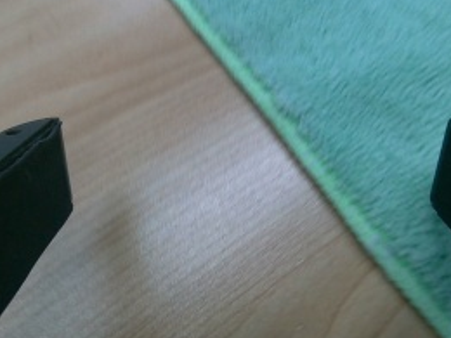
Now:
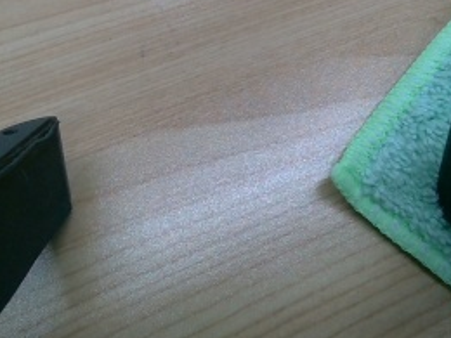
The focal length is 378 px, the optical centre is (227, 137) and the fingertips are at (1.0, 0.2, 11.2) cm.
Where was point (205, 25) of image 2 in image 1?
[79, 9]
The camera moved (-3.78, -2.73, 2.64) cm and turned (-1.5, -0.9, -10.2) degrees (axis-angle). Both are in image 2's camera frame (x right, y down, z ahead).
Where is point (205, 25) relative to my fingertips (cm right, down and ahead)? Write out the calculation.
In image 1: (79, 9)
Lens distortion: small
With the camera's turn undone = (79, 9) rotated by (1.5, 0.9, 10.2) degrees = (110, -25)
Shift in x = 110 - 205 = -95 px
Pixels from centre = 110 - 227 = -117 px
Depth = (focal length * move right - pixels from centre * move ahead) / shift = (378 * (-3.78) - (-117) * 2.64) / (-95) = (-1428.84 - (-308.88)) / (-95) = -1119.96 / (-95) = 11.8 cm
Right of the camera = (x - centre x) * depth / focal length = (205 - 227) * 11.8 / 378 = -0.7 cm
Down from the camera = (y - centre y) * depth / focal length = (25 - 137) * 11.8 / 378 = -3.5 cm
Offset = (right, down, depth) - fingertips = (-0.7, -3.5, 11.8) - (1.0, 0.2, 11.2) = (-1.7, -3.7, 0.6) cm
Between the fingers? no
